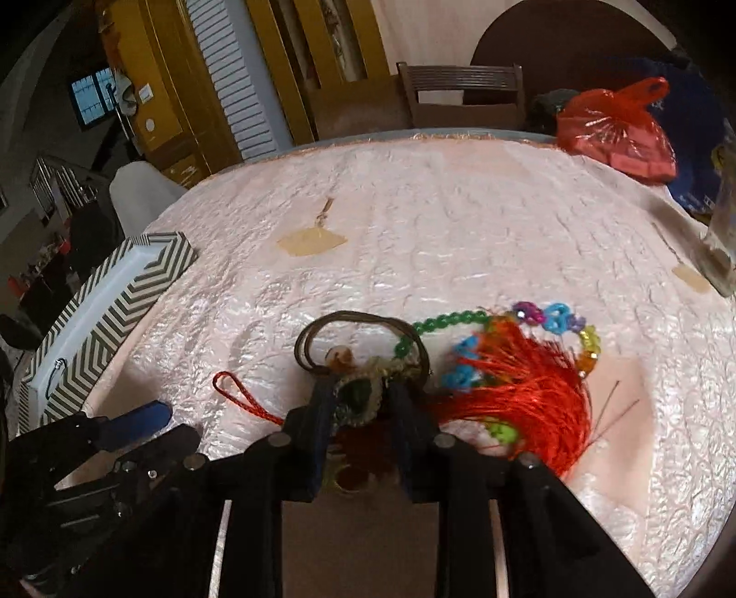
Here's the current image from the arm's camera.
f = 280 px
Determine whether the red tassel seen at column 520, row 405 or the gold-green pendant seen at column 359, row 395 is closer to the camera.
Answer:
red tassel
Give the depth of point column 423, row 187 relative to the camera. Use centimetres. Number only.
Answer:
27.3
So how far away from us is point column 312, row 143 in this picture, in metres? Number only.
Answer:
0.549
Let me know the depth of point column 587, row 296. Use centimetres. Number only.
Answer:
13.8
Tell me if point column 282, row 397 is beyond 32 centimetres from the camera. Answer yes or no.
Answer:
No.
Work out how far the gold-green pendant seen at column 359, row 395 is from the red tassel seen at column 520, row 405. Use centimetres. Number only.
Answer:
7.0
